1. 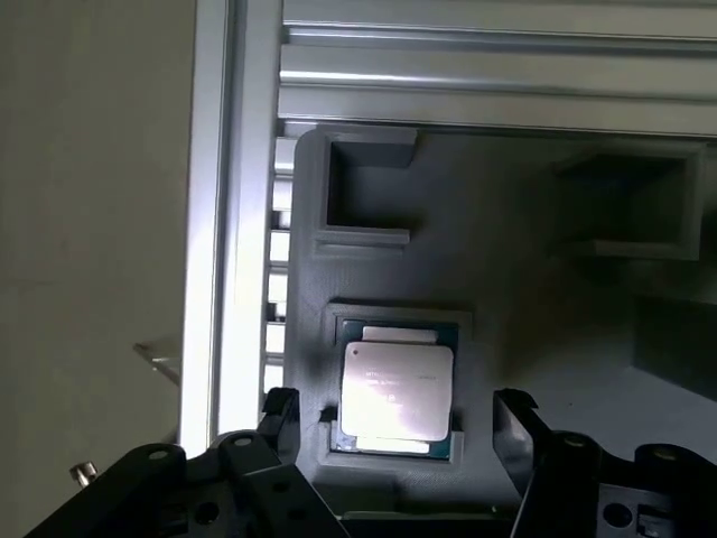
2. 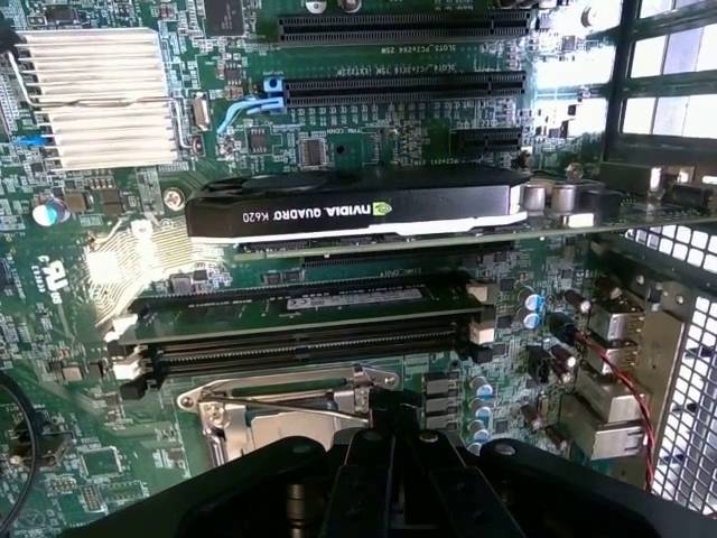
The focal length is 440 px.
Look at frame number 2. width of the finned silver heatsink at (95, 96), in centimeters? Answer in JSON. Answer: {"estimate_cm": 4.9}
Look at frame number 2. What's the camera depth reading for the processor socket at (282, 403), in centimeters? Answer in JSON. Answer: {"estimate_cm": 20.2}
